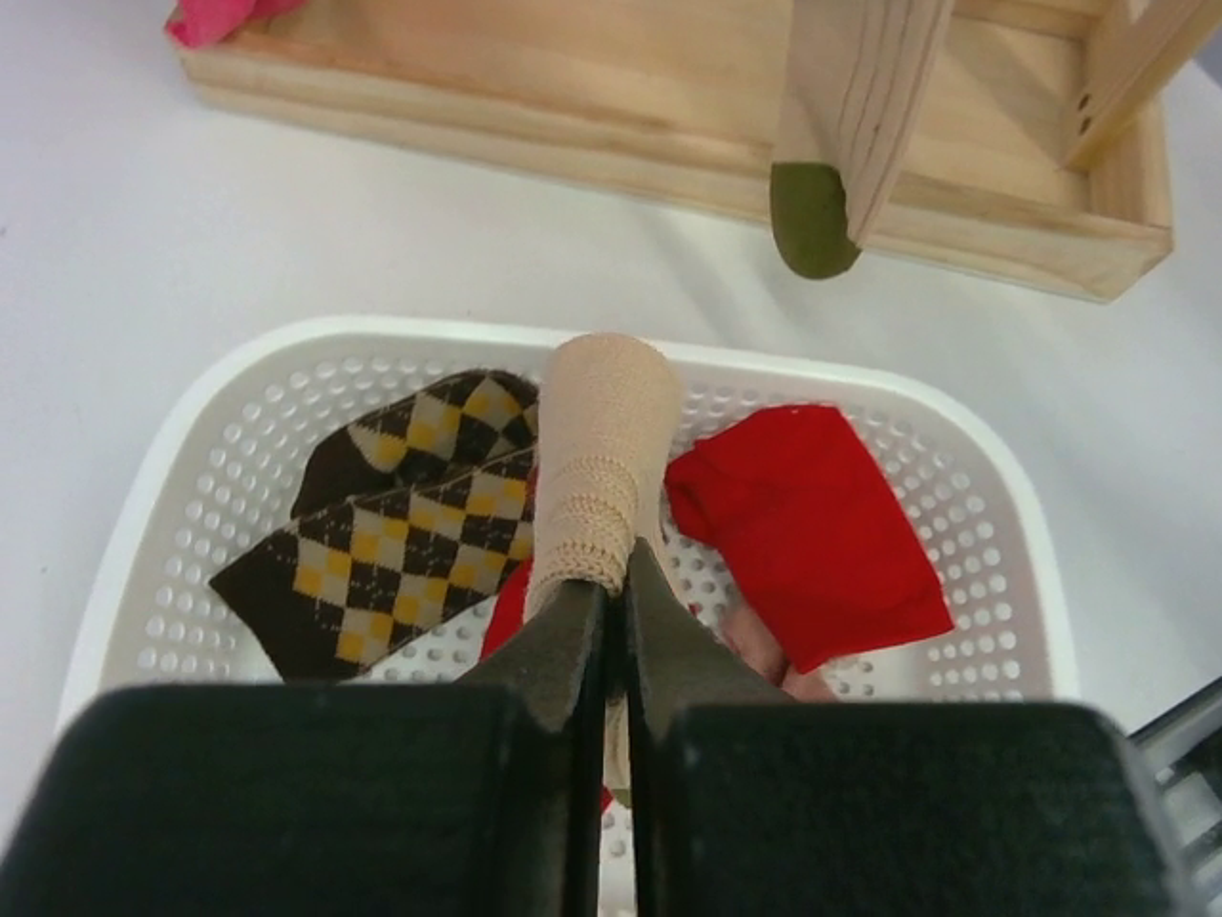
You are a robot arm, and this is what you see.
Shifting my gaze from the argyle sock near (367, 572) to the red fabric sock near (783, 491) in this shot, do my eyes move right or left?
Answer: Right
If the image were mistakenly rotated 180 degrees, which side of centre would the white basket near (218, 478) land on, left or right?
Answer: Right
Suppose a robot drags the white basket near (218, 478) a little to the right. Relative to the image, is that away from the centre or toward the centre?
Answer: Toward the centre
If the photo were cut along a vertical line running between the red fabric sock near (783, 491) and the argyle sock near (367, 572), which piece would hold the red fabric sock near (783, 491), the right or left one?
Answer: Right
